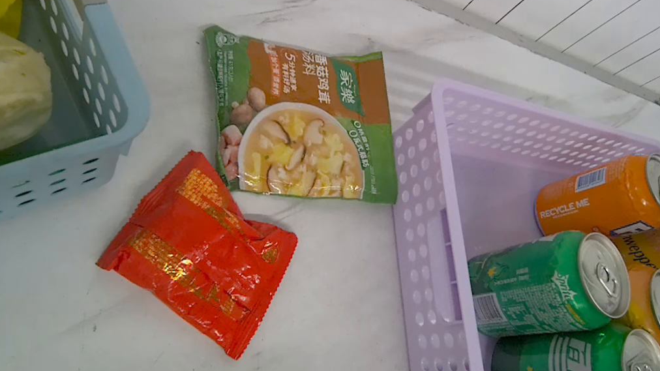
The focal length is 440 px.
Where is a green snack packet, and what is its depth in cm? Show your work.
Pixel: (303, 128)
Edge pixels: (294, 196), (305, 50)
Apparent span = sqrt((305 - 294)^2 + (196 - 50)^2) = 146 px
True span: about 11.3 cm
Depth = focal length * true span / apparent span = 440 * 11.3 / 146 = 34.1 cm
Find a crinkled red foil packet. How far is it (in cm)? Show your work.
Pixel: (208, 258)
Edge pixels: (140, 203), (273, 295)
Apparent span = sqrt((273 - 140)^2 + (295 - 203)^2) = 162 px
True span: about 9.8 cm
Depth = focal length * true span / apparent span = 440 * 9.8 / 162 = 26.6 cm
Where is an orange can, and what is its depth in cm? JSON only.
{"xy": [621, 198], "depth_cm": 37.8}
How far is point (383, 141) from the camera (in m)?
0.364
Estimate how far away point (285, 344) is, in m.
0.294
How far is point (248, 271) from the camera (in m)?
0.277
